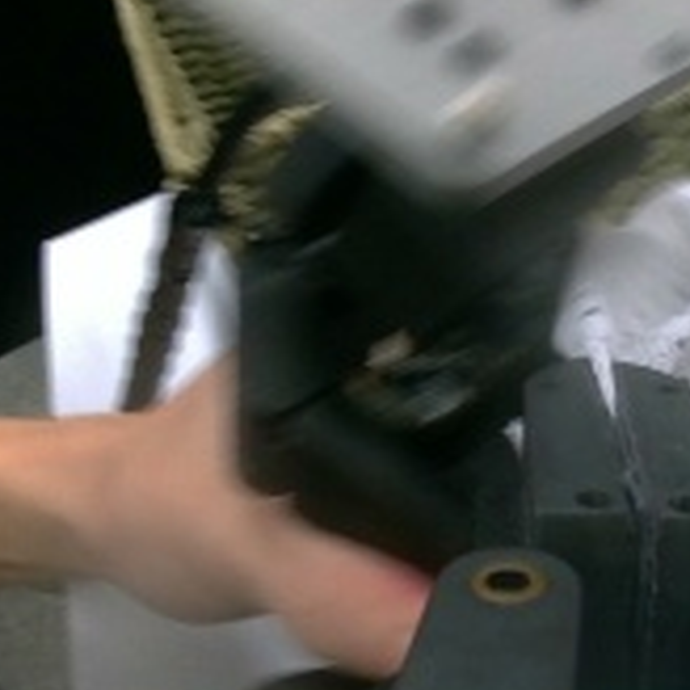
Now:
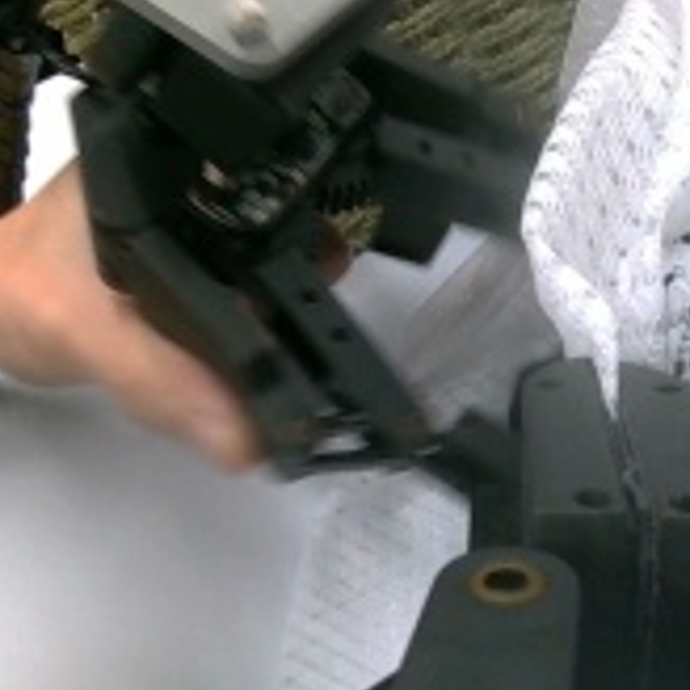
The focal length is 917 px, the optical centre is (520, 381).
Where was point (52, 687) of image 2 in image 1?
out of view
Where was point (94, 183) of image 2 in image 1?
[252, 356]
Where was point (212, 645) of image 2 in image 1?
out of view
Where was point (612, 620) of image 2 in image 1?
on the gripper
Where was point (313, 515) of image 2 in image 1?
hidden
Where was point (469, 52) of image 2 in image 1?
hidden
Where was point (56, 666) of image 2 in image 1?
out of view
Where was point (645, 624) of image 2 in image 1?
on the gripper
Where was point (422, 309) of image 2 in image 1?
hidden
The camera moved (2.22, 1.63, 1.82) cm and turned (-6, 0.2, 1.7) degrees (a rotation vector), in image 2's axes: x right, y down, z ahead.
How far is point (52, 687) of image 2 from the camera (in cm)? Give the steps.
Same point in image 1: out of view, so can't triangulate
Depth ≈ 25.0 cm
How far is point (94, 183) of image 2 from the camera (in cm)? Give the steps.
Same point in image 1: (252, 356)
Lens distortion: small
Without the rotation = (252, 356) rotated by (6, -0.2, -1.7) degrees = (244, 267)
Parallax in x = 244 - 94 = 150 px
Pixels from centre = 244 - 520 = -276 px
Depth = (focal length * move right - pixels from centre * move ahead) / parallax = (917 * 2.22 - (-276) * 1.82) / 150 = (2035.74 - (-502.32)) / 150 = 2538.06 / 150 = 16.9 cm
